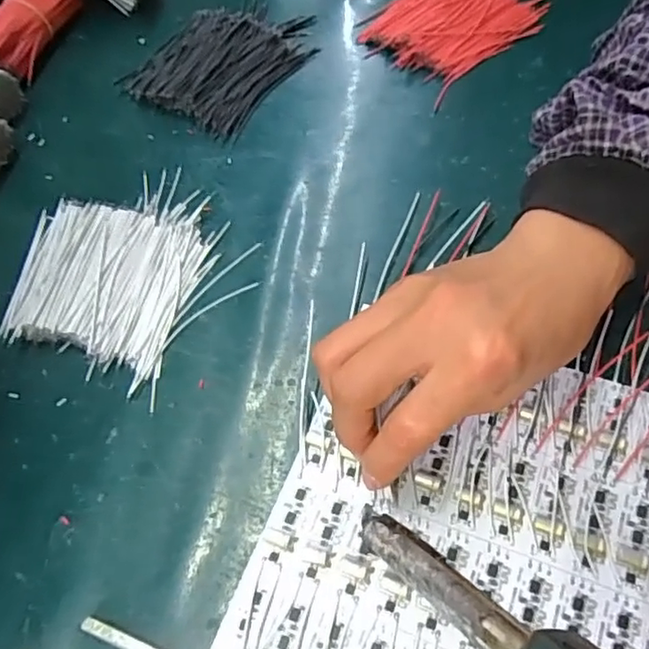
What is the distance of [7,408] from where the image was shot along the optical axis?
31.1 cm

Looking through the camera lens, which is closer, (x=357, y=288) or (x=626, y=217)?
(x=626, y=217)

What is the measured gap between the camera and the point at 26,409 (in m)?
0.310

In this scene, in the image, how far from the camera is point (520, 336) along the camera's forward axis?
0.710ft

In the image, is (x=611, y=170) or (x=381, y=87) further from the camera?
(x=381, y=87)

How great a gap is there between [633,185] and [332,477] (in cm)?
18.7

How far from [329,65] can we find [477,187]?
144 millimetres

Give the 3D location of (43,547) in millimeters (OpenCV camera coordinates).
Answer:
(-125, 100, 278)

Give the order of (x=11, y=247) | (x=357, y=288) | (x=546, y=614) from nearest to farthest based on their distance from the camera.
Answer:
(x=546, y=614)
(x=357, y=288)
(x=11, y=247)

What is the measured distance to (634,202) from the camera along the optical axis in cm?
25.4

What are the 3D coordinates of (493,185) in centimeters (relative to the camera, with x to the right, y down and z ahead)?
(10.0, -8.2, 35.0)

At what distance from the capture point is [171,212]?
36.5 centimetres

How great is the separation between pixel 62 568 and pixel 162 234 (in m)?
0.178

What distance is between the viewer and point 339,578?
25.9 cm

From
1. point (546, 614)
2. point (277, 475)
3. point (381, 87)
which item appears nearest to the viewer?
point (546, 614)

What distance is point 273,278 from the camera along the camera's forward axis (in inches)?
13.16

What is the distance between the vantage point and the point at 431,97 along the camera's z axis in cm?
38.8

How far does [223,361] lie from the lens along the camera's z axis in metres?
0.315

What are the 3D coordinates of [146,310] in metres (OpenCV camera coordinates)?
(-0.095, -0.007, 0.329)

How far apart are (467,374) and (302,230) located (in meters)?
0.167

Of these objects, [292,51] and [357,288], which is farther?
[292,51]

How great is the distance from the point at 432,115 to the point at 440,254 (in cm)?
10.9

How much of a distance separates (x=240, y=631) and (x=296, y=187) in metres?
0.237
